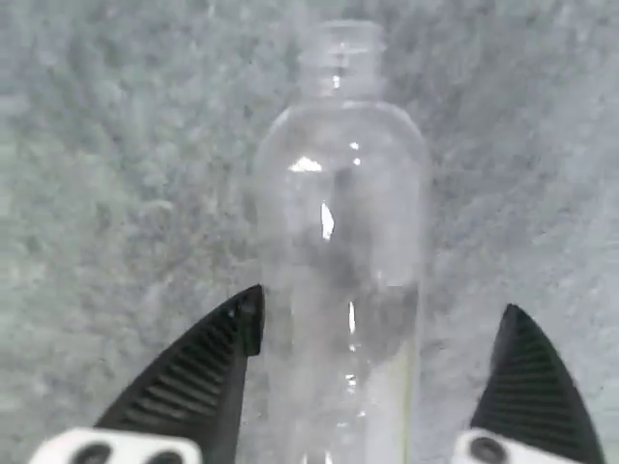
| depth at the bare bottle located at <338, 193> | 118 millimeters |
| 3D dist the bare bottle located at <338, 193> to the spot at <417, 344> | 61 millimeters |
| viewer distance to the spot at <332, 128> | 114 millimeters |
